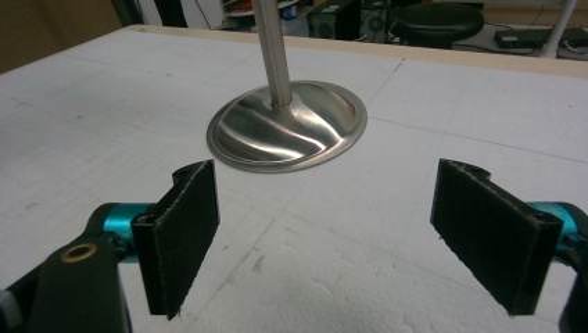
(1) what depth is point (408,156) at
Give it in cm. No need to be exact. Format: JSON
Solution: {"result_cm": 22}
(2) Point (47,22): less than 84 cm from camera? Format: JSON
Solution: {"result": false}
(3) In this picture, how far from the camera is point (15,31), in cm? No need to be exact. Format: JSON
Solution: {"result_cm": 110}
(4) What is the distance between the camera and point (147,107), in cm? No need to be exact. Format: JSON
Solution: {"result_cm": 34}
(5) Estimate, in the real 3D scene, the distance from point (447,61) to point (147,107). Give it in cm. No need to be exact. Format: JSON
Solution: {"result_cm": 34}
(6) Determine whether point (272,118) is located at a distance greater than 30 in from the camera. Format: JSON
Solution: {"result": false}
